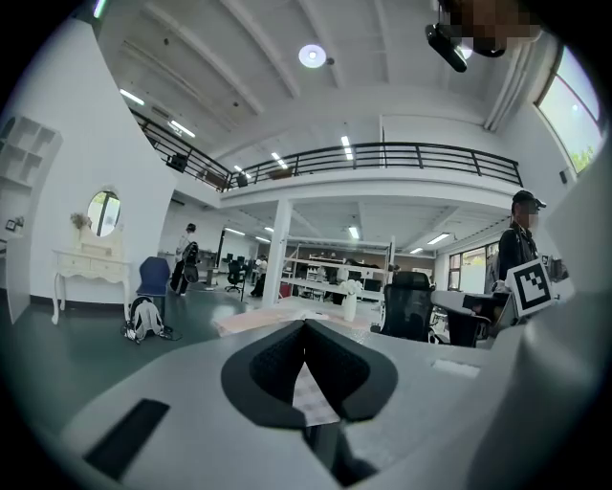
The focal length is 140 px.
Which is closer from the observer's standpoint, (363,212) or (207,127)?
(363,212)

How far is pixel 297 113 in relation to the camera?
3.641m

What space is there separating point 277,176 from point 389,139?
2800 mm

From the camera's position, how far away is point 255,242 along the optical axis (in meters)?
5.814

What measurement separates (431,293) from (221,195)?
16.517ft

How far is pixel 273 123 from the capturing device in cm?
392.2

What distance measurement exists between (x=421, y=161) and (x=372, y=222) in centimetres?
205.8

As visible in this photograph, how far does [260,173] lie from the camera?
12.899 feet

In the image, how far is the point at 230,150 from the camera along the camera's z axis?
469.3 centimetres

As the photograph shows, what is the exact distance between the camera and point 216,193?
380.8 centimetres

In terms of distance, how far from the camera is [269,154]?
20.796 feet

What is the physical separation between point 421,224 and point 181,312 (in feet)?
18.260

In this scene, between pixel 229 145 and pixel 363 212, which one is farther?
pixel 229 145

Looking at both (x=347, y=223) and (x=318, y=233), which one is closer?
(x=347, y=223)

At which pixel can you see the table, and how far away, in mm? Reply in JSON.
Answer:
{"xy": [259, 321], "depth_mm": 693}

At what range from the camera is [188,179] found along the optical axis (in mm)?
2985

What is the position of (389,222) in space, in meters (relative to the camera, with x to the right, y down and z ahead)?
(2.319, -0.642, 3.565)

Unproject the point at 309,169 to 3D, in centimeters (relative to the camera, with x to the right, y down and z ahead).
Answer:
(11.7, -182.6, 321.0)
